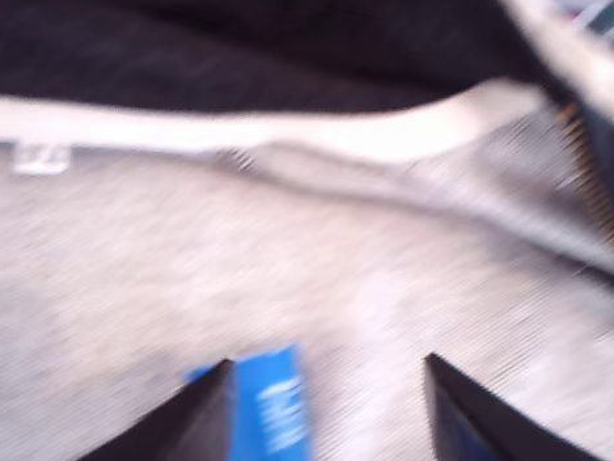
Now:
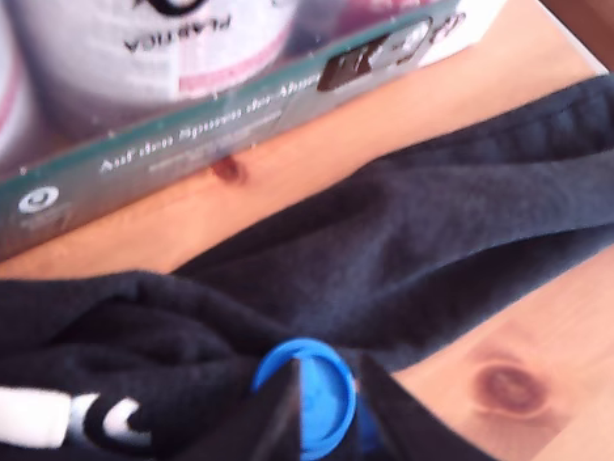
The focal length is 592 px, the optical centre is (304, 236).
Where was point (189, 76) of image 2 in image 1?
out of view
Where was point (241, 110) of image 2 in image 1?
out of view
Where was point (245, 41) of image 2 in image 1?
out of view
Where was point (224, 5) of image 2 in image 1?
out of view
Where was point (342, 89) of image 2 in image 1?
out of view
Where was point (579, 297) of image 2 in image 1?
out of view
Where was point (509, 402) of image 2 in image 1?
out of view
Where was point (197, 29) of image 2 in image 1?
out of view
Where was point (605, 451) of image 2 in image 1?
out of view
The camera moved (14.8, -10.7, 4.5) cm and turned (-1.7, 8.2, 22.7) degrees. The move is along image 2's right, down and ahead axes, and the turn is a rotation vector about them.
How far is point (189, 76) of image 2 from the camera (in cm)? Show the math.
Same point in image 1: out of view, so can't triangulate
Depth ≈ 17.8 cm
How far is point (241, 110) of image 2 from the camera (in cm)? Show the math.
Same point in image 1: out of view, so can't triangulate
Depth ≈ 20.8 cm
